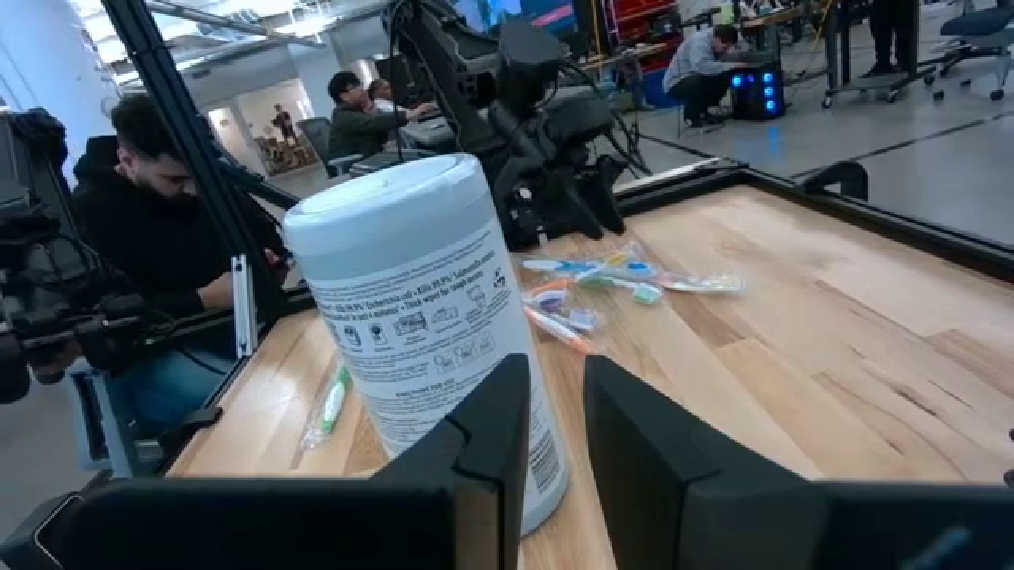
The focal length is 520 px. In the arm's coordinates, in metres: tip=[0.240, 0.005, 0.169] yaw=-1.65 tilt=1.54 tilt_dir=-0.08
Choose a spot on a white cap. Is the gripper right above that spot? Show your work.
White cap: at (392, 200)
Where the gripper would land: below the image
Offset right in the image ≈ -0.056 m
Offset up in the image ≈ 0.129 m
Image right, in the arm's axes = (cos(yaw), sin(yaw)) = (cos(-1.65), sin(-1.65)) = (-0.079, -0.997)
Image up, in the arm's axes = (-sin(yaw), cos(yaw)) = (0.997, -0.079)
Move = offset right · image right + offset up · image up = -0.056 · (-0.079, -0.997) + 0.129 · (0.997, -0.079) = (0.133, 0.046) m
Goal = tip + move = (0.240, 0.005) + (0.133, 0.046) = (0.373, 0.051) m
Distance to move = √(0.133² + 0.046²) = 0.141 m
Lined up (within 0.02 m)? 0.141 ≥ 0.02, so no
